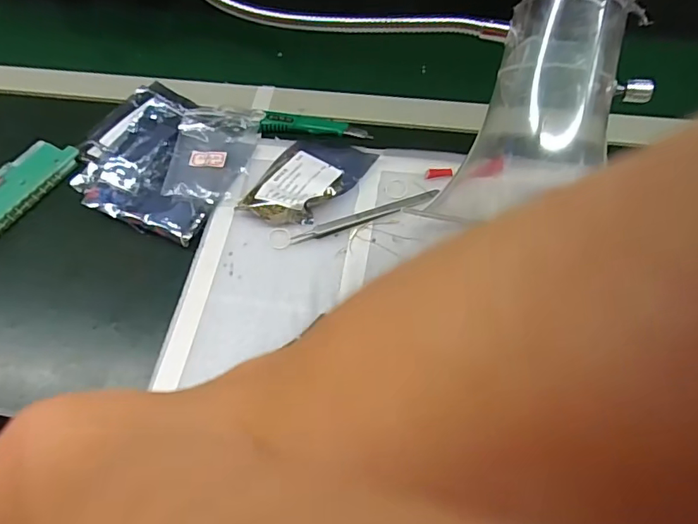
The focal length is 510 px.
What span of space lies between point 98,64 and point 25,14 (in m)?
0.212

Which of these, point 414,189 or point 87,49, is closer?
point 414,189

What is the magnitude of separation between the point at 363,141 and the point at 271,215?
0.443 feet

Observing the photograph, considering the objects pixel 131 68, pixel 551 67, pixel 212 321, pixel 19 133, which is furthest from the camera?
pixel 131 68

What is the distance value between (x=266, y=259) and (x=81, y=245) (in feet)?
0.593

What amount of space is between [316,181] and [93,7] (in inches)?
31.09

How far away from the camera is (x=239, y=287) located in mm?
442

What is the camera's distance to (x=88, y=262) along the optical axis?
47.0cm

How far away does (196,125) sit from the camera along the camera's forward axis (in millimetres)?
526

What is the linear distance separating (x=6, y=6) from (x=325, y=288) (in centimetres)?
109.1

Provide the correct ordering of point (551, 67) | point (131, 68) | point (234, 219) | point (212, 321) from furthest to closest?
point (131, 68)
point (234, 219)
point (212, 321)
point (551, 67)

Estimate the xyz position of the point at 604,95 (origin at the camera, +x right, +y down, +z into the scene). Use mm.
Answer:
(173, -113, 343)

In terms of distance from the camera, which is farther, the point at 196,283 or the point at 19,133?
the point at 19,133

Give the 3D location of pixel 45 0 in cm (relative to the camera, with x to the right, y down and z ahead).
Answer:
(-60.3, -51.9, 100.5)

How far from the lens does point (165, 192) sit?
18.78 inches

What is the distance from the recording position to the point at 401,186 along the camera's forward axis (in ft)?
1.577

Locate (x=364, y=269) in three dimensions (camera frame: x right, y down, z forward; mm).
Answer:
(14, 7, 442)

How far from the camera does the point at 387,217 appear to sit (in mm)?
467

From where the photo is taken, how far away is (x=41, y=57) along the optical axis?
101.7 centimetres

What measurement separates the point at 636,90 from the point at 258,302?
1.062 feet

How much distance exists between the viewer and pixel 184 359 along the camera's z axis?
1.345ft

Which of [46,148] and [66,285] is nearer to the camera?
[66,285]

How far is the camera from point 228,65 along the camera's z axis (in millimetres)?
942
